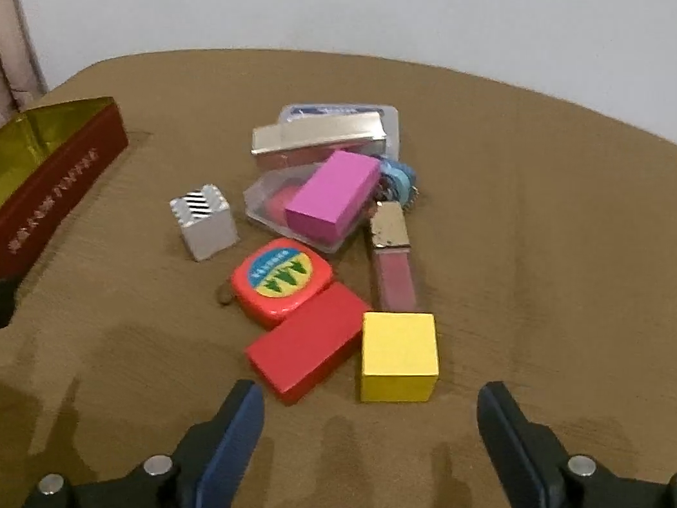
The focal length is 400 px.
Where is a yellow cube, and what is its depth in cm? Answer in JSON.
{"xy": [398, 356], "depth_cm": 17.6}
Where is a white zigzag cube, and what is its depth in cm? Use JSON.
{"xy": [205, 224], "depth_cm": 23.3}
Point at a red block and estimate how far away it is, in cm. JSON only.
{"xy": [307, 341], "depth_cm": 19.1}
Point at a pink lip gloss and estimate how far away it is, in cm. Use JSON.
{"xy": [394, 262], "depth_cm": 22.3}
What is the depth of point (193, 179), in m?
0.301
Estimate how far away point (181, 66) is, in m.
0.471
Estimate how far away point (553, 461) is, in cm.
7.4
